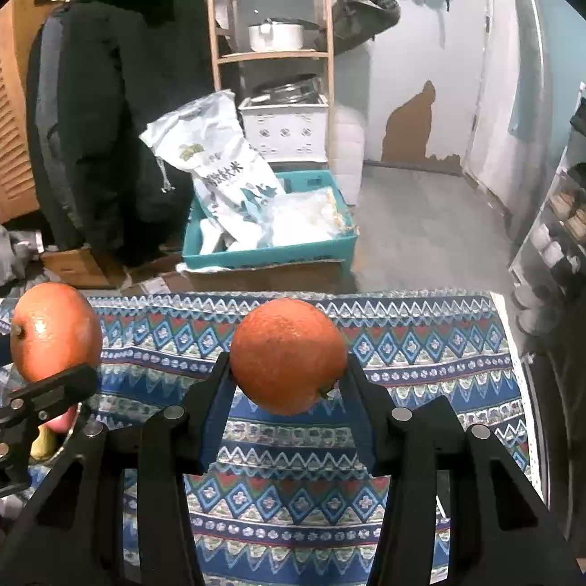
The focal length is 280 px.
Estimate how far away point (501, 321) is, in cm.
34.5
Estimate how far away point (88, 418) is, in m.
0.295
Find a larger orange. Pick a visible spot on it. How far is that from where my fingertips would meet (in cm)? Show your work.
Where the fingertips would meet: at (288, 368), depth: about 12.9 cm
Larger orange: at (287, 350), depth: about 9.0 cm
Forward = object depth - fingertip depth = 9.0 - 12.9 = -3.9 cm
Right of the fingertips: about -0.1 cm
Down from the fingertips: about -1.7 cm
Straight-line distance = sqrt(forward^2 + right^2 + down^2) = sqrt((-3.9)^2 + (-0.1)^2 + (-1.7)^2) = 4.3 cm
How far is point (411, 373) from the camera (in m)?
0.341
